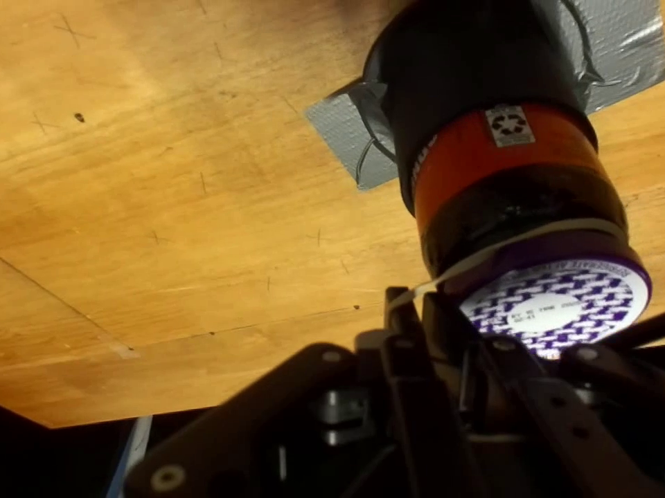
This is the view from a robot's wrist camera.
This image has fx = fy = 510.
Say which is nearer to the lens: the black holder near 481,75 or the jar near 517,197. jar
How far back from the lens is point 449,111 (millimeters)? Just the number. 191
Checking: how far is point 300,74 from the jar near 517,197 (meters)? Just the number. 0.138
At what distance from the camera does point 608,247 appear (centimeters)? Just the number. 14.9
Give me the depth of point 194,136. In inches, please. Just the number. 11.1
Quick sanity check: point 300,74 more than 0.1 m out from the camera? Yes
